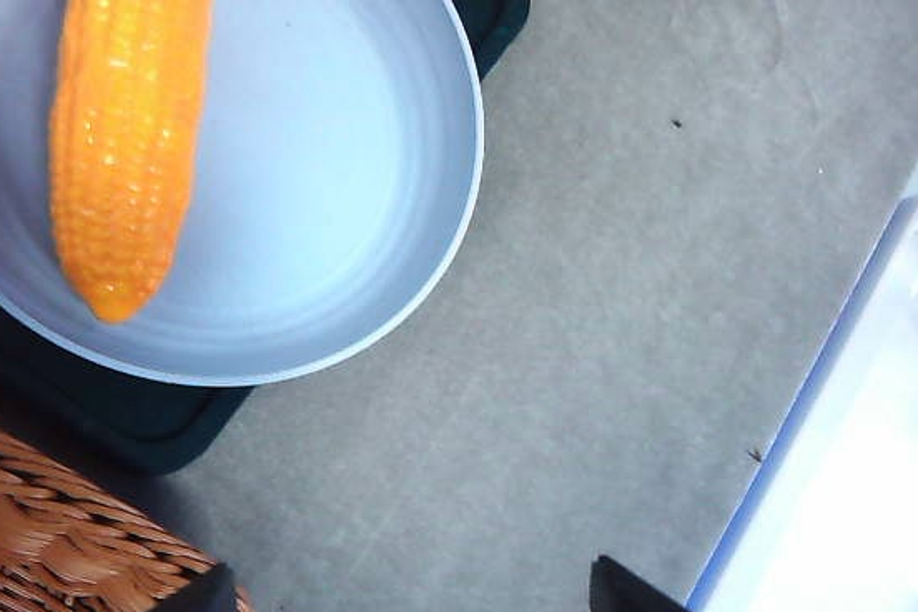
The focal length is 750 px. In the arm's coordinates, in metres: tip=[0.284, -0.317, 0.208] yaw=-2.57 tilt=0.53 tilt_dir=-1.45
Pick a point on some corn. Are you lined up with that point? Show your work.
Corn: at (127, 107)
Going straight down, the gripper lands at: (306, 526)
Offset right in the picture ≈ -0.066 m
Offset up in the picture ≈ 0.142 m
Picture right, in the arm's axes = (cos(yaw), sin(yaw)) = (cos(-2.57), sin(-2.57)) = (-0.841, -0.541)
Picture up, in the arm's axes = (-sin(yaw), cos(yaw)) = (0.541, -0.841)
Move = offset right × picture right + offset up × picture up = -0.066 × (-0.841, -0.541) + 0.142 × (0.541, -0.841) = (0.132, -0.084) m
New position = tip + move = (0.284, -0.317) + (0.132, -0.084) = (0.416, -0.401) m
Length of the move = √(0.132² + (-0.084)²) = 0.156 m
Lined up (within 0.02 m)? 0.156 ≥ 0.02, so no
